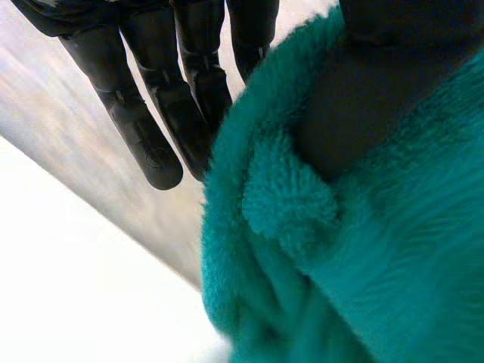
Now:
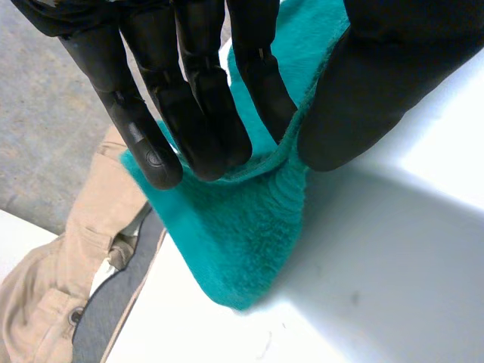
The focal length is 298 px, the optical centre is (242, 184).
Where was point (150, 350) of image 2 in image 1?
out of view
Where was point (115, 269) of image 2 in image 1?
out of view
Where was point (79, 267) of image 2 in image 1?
out of view
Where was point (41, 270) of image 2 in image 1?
out of view
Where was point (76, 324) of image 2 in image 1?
out of view
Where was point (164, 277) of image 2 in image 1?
out of view
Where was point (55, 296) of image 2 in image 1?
out of view
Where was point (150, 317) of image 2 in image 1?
out of view
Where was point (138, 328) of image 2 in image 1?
out of view
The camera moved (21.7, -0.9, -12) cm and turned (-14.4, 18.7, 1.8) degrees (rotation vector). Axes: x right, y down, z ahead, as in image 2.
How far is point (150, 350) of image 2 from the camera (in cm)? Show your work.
Match in image 1: out of view, so can't triangulate
Depth by eye ≈ 21.3 cm
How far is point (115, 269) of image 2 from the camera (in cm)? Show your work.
Match in image 1: out of view, so can't triangulate
Depth by eye ≈ 29.8 cm
